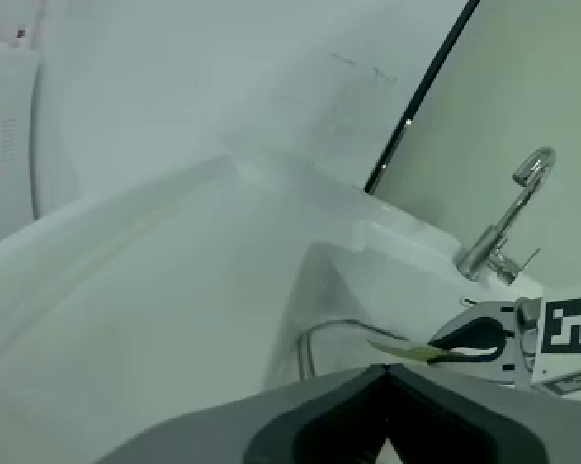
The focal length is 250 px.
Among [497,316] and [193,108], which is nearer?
[497,316]

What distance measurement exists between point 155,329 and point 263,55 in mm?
438

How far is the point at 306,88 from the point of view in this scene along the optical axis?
1.325ft

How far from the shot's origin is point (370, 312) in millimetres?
379

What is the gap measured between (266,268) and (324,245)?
116mm

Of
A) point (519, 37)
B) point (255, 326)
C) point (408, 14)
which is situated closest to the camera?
point (255, 326)

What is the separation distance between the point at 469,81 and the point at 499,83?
7.8 cm

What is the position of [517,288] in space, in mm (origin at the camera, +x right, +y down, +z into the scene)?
(488, 126, 387)

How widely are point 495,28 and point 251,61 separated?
54.8 centimetres

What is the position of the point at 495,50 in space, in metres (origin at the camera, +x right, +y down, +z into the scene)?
(0.429, -0.444, 0.372)

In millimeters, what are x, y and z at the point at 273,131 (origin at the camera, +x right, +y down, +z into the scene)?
(-37, -179, 448)

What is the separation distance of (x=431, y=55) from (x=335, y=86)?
0.169 meters

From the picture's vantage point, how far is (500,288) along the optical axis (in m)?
0.378

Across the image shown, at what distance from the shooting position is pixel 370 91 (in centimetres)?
37.2

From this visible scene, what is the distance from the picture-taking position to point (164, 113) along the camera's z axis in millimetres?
501

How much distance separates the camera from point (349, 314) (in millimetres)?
367

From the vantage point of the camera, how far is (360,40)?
1.139 ft

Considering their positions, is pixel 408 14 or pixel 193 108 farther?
pixel 193 108

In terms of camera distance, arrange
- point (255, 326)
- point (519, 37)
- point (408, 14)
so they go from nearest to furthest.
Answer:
point (255, 326) → point (408, 14) → point (519, 37)

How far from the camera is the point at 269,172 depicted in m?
0.442

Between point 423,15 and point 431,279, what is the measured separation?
0.450 m

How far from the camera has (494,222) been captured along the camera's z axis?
502mm

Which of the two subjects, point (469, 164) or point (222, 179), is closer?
point (222, 179)
